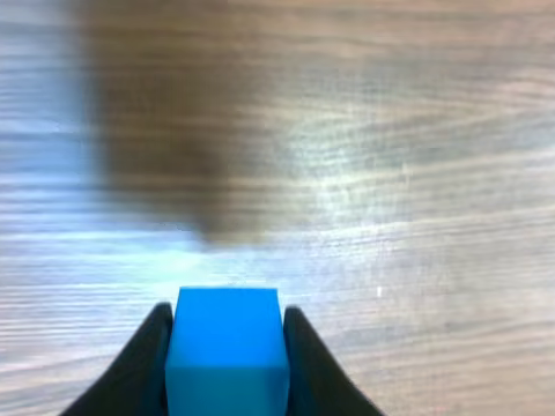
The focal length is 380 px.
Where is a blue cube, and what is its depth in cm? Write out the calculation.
Location: (226, 359)
Edge pixels: (169, 351), (285, 351)
Apparent size = 285 - 169 = 116 px
Real size ≈ 2.4 cm
Depth = focal length · real size / apparent size = 380 · 2.4 / 116 = 7.9 cm
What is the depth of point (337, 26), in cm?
10.6
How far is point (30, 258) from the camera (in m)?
0.13
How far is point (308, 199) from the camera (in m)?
0.13
